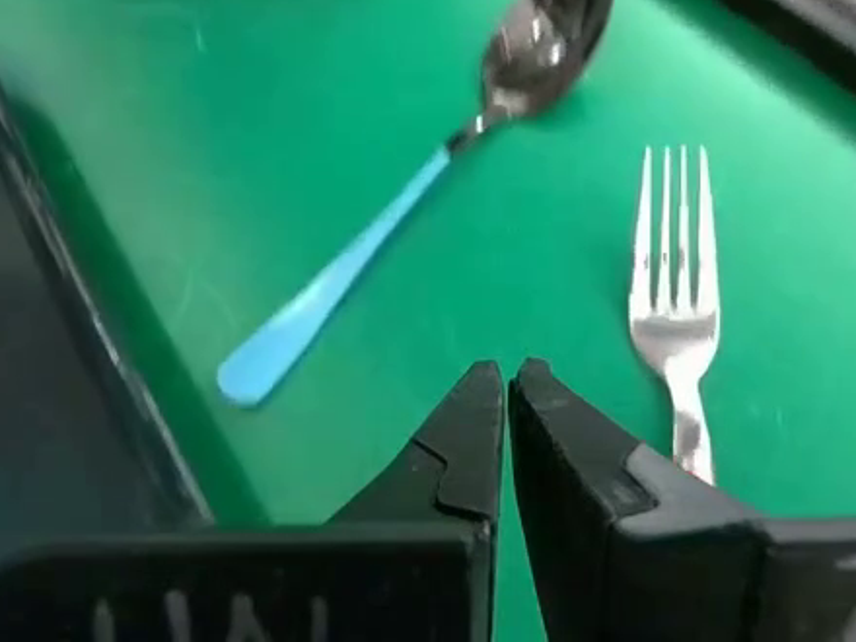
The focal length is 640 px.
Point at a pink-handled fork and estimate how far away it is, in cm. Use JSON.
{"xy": [674, 312], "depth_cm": 22.2}
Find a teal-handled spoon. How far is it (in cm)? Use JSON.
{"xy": [401, 214], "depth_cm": 25.5}
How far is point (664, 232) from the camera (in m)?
0.237
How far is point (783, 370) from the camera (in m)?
0.210
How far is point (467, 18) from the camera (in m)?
0.304
